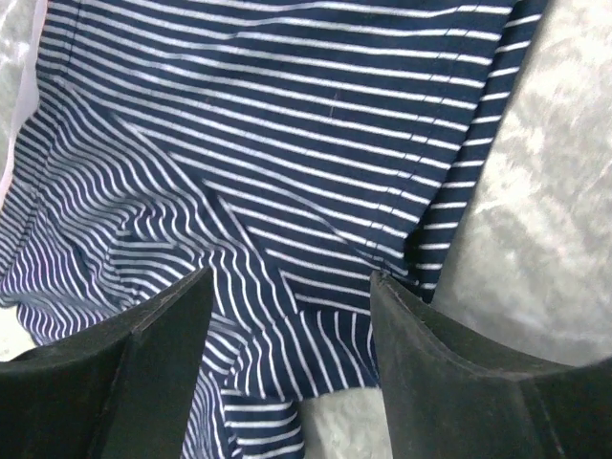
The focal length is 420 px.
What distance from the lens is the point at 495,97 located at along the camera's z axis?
0.403 feet

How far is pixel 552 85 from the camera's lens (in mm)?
116

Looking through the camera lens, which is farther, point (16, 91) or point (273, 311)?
point (16, 91)

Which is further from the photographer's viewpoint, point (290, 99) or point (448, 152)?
point (290, 99)

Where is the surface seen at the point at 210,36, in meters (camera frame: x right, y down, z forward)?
(-0.039, -0.079, 0.170)

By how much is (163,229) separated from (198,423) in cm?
10.2

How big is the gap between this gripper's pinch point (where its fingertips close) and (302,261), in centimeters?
1.7

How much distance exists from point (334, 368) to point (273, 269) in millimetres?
47

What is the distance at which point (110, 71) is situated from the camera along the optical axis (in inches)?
8.16

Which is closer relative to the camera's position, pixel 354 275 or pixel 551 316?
pixel 551 316

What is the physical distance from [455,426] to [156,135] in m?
0.182

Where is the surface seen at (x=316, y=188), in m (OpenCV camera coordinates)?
(0.004, -0.015, 0.156)

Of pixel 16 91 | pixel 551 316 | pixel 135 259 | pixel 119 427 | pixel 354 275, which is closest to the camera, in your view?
pixel 119 427

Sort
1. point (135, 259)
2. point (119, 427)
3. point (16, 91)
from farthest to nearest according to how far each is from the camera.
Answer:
point (16, 91) → point (135, 259) → point (119, 427)

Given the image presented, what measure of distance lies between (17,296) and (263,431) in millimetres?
213

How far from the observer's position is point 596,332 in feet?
0.395

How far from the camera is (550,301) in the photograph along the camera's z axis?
0.125m

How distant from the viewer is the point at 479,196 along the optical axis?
0.429 feet

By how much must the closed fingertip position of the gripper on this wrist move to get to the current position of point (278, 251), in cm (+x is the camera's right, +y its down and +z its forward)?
(-0.5, -0.9, 2.2)

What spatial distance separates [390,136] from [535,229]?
0.175 ft

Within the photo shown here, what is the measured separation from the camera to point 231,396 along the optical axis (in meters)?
0.185

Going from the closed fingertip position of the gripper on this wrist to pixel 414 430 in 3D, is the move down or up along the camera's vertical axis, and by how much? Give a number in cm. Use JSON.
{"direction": "down", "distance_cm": 2.6}

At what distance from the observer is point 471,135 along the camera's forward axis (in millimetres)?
128

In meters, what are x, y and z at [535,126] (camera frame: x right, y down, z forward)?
(0.067, -0.030, 0.119)

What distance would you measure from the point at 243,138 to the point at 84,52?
0.366ft

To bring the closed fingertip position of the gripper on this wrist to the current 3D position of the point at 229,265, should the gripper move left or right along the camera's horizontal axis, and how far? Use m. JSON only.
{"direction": "left", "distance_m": 0.028}

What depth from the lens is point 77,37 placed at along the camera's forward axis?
0.702ft
